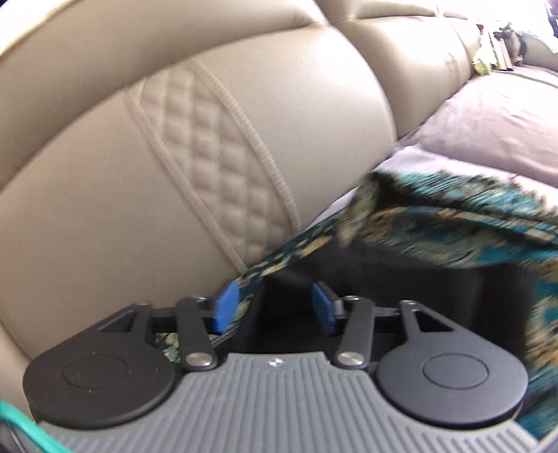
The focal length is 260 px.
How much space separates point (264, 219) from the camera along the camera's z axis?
27.9cm

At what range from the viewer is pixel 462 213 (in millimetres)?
192

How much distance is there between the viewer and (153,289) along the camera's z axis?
234mm

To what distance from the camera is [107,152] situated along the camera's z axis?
20.6 cm

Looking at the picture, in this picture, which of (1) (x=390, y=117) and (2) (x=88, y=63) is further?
(1) (x=390, y=117)

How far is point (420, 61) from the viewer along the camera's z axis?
436 millimetres

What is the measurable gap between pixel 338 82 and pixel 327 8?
211mm

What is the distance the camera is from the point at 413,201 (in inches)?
8.98

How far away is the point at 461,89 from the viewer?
0.53 metres

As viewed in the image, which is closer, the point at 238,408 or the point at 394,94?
the point at 238,408

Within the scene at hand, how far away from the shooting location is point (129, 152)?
8.42 inches

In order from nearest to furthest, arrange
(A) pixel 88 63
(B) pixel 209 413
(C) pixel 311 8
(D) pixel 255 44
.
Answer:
(B) pixel 209 413
(A) pixel 88 63
(D) pixel 255 44
(C) pixel 311 8

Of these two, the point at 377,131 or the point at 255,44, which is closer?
the point at 255,44

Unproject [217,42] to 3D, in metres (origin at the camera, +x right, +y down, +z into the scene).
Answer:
(-0.075, -0.226, 0.270)

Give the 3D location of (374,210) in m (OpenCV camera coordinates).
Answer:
(0.096, -0.010, 0.244)

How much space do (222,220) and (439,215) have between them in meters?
0.21

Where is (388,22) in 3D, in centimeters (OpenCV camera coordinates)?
(25.3, -44.5, 42.0)

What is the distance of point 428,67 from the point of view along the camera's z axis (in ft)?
1.47

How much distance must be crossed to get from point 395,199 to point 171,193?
21.8 centimetres

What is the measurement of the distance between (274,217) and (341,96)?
8.08 inches

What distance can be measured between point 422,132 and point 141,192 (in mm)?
474

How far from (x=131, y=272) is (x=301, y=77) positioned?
304 mm

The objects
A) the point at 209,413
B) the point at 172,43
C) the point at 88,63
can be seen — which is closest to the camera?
the point at 209,413
